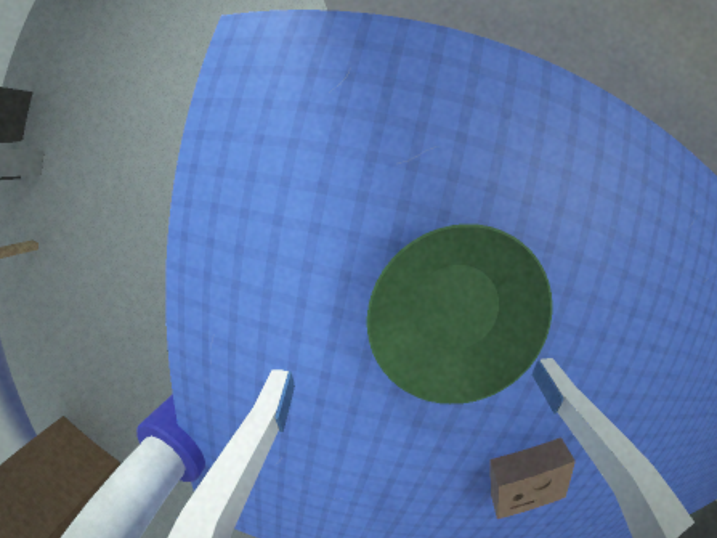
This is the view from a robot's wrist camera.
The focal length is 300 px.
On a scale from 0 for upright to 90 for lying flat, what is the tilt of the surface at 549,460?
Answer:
1 degree
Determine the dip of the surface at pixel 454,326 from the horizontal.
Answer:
0 degrees
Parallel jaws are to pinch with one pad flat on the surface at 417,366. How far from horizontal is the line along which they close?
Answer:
46 degrees
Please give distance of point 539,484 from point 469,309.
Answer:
18 centimetres
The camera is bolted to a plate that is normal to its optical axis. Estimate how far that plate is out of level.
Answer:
14 degrees
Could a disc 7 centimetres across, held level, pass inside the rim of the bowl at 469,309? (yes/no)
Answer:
yes
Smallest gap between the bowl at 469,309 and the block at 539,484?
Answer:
10 centimetres
